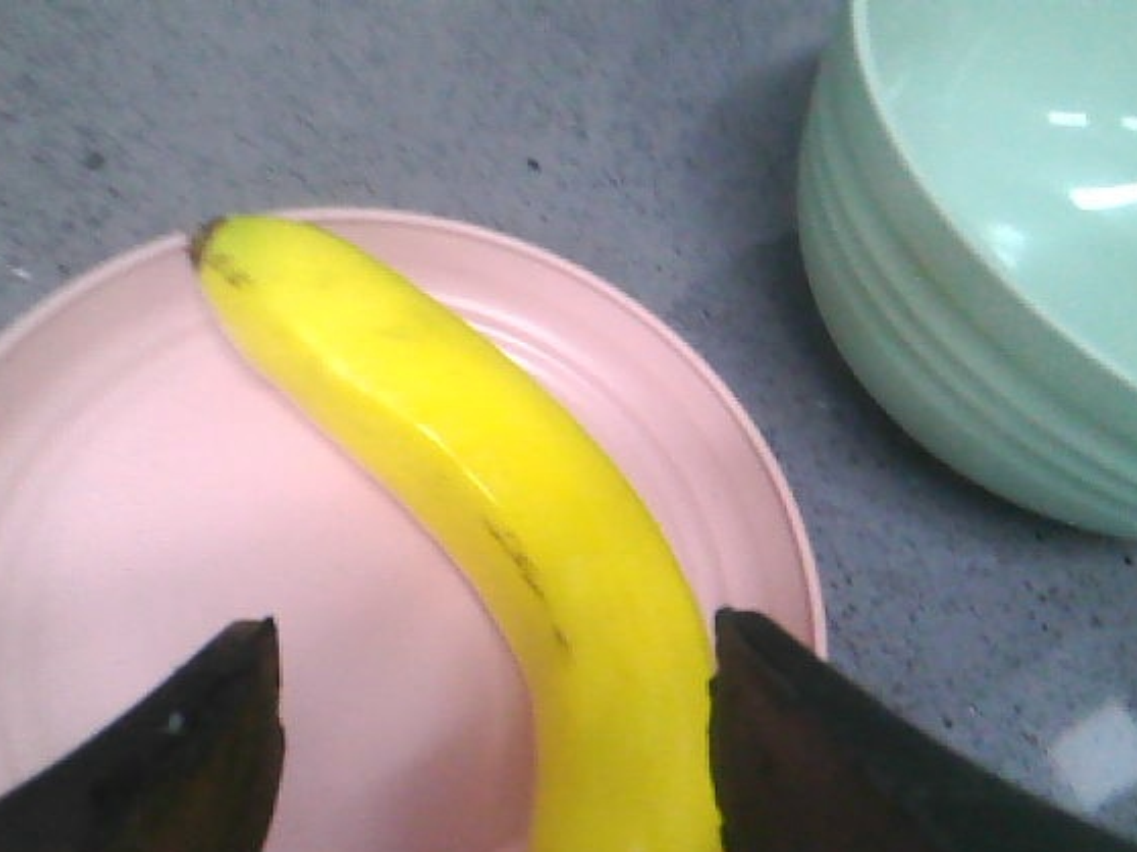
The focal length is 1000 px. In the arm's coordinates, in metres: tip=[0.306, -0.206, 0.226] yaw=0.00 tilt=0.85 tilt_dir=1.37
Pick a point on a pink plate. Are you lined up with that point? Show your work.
Pink plate: at (109, 494)
Spot straight below the gripper: (364, 831)
Offset right in the picture ≈ -0.062 m
Offset up in the picture ≈ 0.069 m
Picture right, in the arm's axes = (cos(yaw), sin(yaw)) = (cos(0.00), sin(0.00)) = (1.000, 0.000)
Picture up, in the arm's axes = (-sin(yaw), cos(yaw)) = (0.000, 1.000)
Move = offset right × picture right + offset up × picture up = -0.062 × (1.000, 0.000) + 0.069 × (0.000, 1.000) = (-0.062, 0.069) m
Target = tip + move = (0.306, -0.206) + (-0.062, 0.069) = (0.244, -0.137) m
Distance to move = √((-0.062)² + 0.069²) = 0.093 m
Lined up (within 0.02 m)? 0.093 ≥ 0.02, so no
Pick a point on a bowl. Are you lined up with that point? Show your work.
Bowl: at (972, 162)
Spot straight below the gripper: (364, 831)
Offset right in the picture ≈ 0.177 m
Offset up in the picture ≈ 0.207 m
Picture right, in the arm's axes = (cos(yaw), sin(yaw)) = (cos(0.00), sin(0.00)) = (1.000, 0.000)
Picture up, in the arm's axes = (-sin(yaw), cos(yaw)) = (0.000, 1.000)
Move = offset right × picture right + offset up × picture up = 0.177 × (1.000, 0.000) + 0.207 × (0.000, 1.000) = (0.177, 0.207) m
Target = tip + move = (0.306, -0.206) + (0.177, 0.207) = (0.483, 0.001) m
Distance to move = √(0.177² + 0.207²) = 0.272 m
Lined up (within 0.02 m)? 0.272 ≥ 0.02, so no
